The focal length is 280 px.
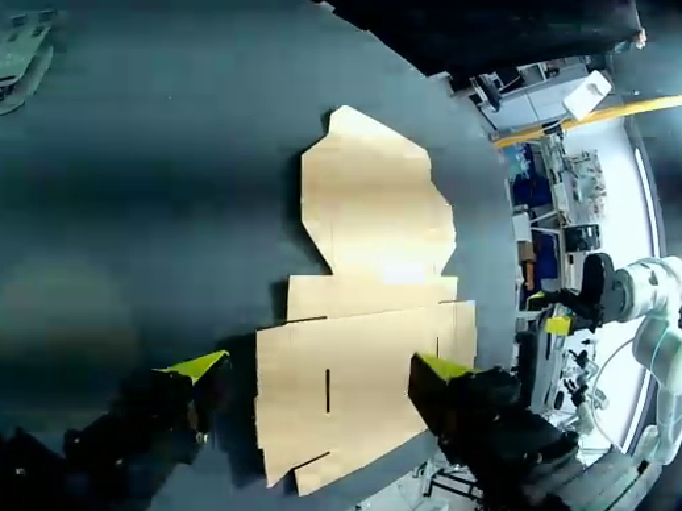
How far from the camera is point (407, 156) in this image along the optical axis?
344 millimetres

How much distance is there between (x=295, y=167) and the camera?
234mm

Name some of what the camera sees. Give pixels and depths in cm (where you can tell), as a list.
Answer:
- grey metal phone stand (15, 65)
- box (373, 290): 27.8 cm

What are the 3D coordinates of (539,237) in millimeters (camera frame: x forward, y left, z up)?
(3507, -3075, 274)

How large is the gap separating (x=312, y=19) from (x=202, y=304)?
373mm

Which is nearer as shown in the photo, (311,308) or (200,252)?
(200,252)

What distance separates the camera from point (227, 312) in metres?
0.183

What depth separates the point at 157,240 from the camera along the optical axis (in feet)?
0.508

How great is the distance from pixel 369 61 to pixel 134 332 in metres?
0.426

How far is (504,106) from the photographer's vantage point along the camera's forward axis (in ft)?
9.909

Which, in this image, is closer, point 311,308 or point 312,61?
point 311,308

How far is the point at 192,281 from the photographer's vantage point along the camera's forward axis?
0.169 m

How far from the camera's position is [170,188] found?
163 millimetres

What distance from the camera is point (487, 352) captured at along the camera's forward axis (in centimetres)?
49.7

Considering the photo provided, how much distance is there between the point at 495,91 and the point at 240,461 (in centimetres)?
198.0

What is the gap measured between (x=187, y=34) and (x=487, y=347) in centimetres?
67.9

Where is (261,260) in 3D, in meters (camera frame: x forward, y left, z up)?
(0.205, 0.060, -0.003)

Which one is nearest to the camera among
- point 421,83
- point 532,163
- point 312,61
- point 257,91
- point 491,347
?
point 257,91
